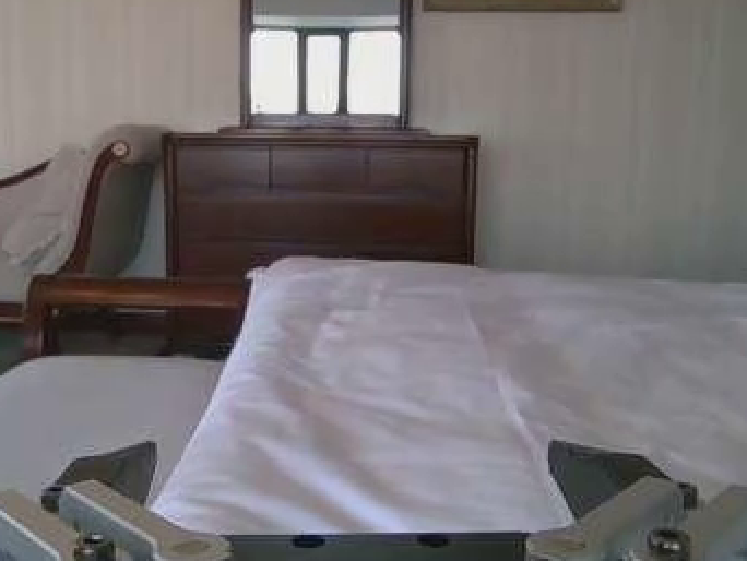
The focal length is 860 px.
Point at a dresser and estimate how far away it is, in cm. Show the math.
Pixel: (256, 197)
Opposite edges: (167, 204), (475, 204)
Span in pixels = 475 − 167 = 308 px
Real span ≈ 112.5 cm
Depth = focal length × real span ÷ span in pixels = 860 × 112.5 ÷ 308 = 314.1 cm
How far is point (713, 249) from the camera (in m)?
3.558
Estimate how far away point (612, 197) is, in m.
3.557
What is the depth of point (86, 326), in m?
3.603
